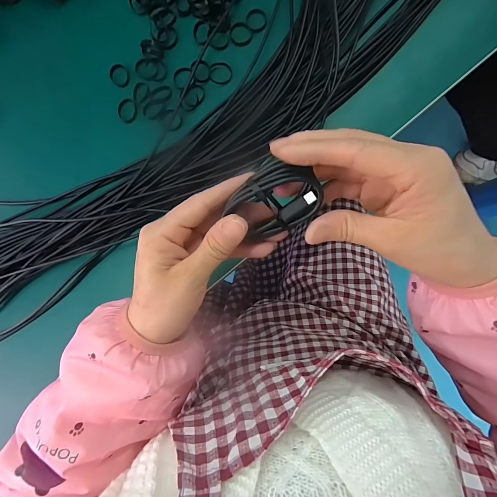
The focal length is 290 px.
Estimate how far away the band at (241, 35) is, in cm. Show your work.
Edge pixels: (241, 22), (241, 46)
Actual size ≈ 2.9 cm
Size in pixels = 46 - 22 = 24 px
Distance = focal length × actual size / size in pixels = 290 × 2.9 / 24 = 35.0 cm
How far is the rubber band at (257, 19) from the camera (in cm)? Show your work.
Edge pixels: (256, 8), (256, 33)
Actual size ≈ 2.9 cm
Size in pixels = 33 - 8 = 25 px
Distance = focal length × actual size / size in pixels = 290 × 2.9 / 25 = 33.6 cm
